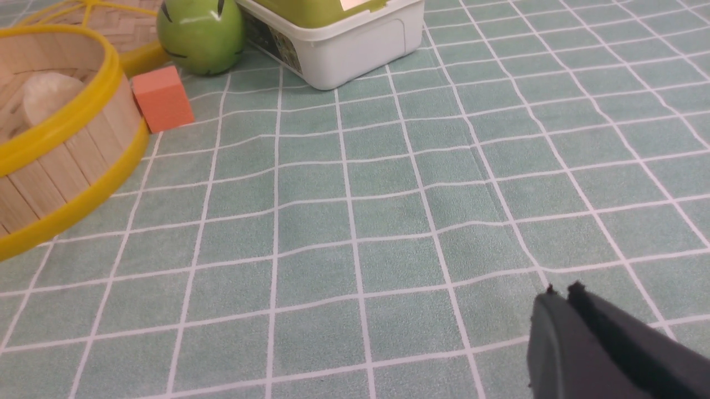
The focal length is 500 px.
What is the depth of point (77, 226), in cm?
33.5
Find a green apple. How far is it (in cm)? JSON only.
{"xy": [200, 35], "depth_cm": 42.9}
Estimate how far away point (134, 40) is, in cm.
49.5
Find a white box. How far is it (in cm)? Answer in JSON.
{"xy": [344, 47], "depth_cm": 40.8}
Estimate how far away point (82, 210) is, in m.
0.34
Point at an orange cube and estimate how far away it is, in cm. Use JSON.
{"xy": [162, 98], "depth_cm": 39.4}
